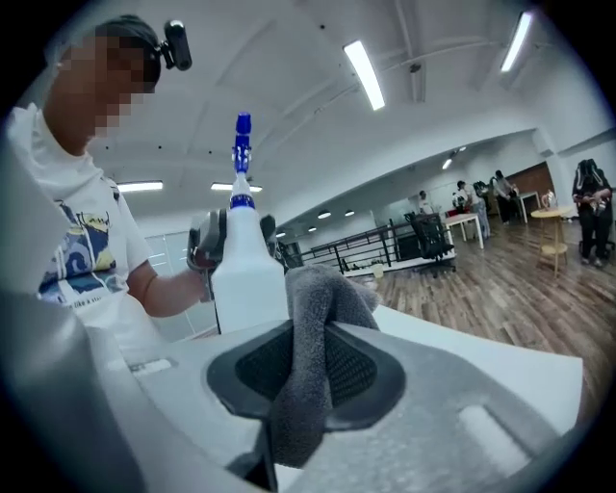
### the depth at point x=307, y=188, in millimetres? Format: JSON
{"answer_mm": 3727}

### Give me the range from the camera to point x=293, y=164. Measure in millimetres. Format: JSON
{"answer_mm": 3724}

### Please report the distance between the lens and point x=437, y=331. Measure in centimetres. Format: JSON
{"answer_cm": 33.5}

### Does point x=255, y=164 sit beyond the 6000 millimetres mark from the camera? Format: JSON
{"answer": false}

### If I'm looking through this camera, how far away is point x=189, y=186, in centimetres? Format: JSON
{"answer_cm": 291.5}

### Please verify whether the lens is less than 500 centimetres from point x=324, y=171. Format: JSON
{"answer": true}

